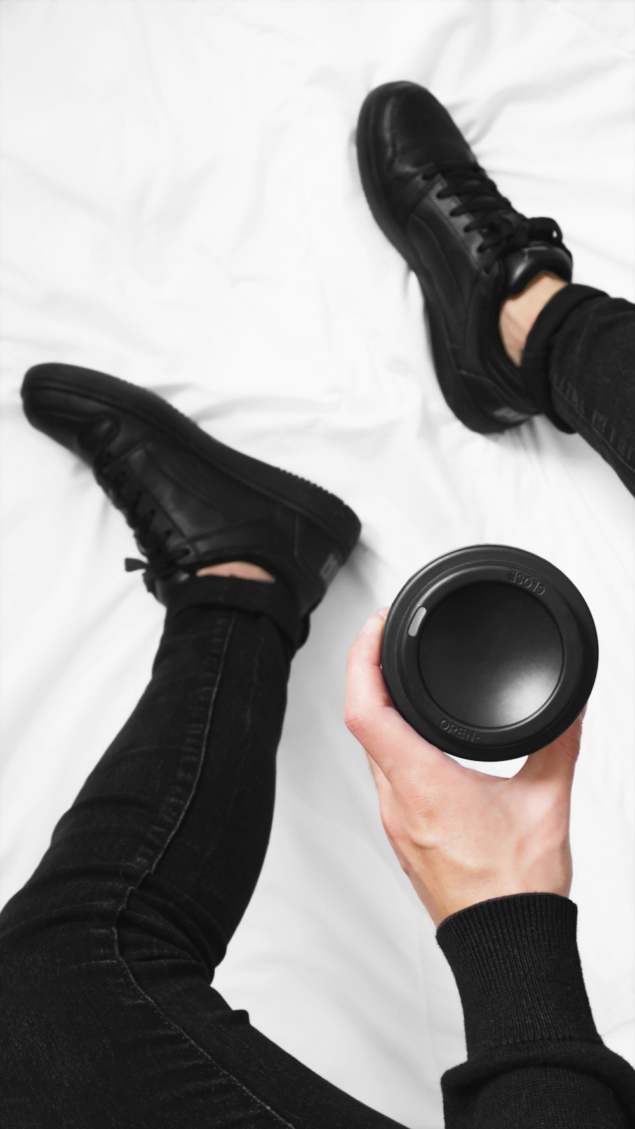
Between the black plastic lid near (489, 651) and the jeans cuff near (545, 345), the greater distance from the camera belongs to the jeans cuff.
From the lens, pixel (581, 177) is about 948 mm away.
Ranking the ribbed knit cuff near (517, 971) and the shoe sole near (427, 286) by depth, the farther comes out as the shoe sole.
